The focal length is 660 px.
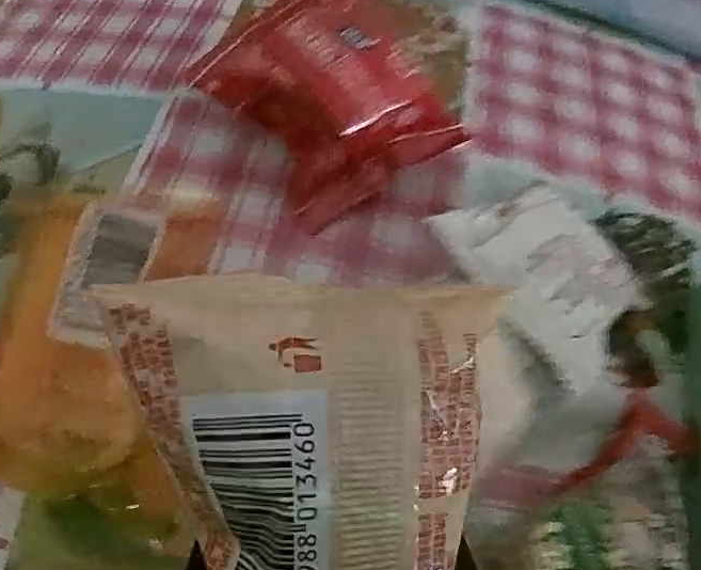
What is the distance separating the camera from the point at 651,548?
0.487 ft

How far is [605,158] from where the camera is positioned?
274mm

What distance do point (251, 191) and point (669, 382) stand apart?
0.169 m

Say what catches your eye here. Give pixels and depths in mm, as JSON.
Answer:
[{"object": "white packet", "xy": [540, 272], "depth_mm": 184}, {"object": "red packet", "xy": [337, 80], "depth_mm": 213}, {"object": "beige barcode snack packet", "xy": [316, 464], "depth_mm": 84}, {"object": "orange packet", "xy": [54, 379], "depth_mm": 148}]

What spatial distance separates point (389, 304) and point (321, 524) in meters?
0.032

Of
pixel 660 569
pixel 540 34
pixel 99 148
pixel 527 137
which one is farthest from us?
pixel 540 34

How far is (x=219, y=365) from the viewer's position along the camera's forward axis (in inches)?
3.38

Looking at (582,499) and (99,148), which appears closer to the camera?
(582,499)

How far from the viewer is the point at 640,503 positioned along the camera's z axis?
0.159 meters

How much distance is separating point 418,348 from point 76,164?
0.198m

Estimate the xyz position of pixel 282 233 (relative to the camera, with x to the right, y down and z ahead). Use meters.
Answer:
(-0.024, -0.018, 0.231)

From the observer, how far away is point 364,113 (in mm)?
213

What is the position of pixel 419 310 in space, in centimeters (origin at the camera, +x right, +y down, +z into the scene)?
(1.0, 0.4, 9.3)

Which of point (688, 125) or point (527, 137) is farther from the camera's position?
point (688, 125)

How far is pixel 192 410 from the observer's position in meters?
0.087

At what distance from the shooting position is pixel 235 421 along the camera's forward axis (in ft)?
0.281

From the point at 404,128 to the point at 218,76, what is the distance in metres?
0.069

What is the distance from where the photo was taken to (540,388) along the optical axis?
0.561 ft
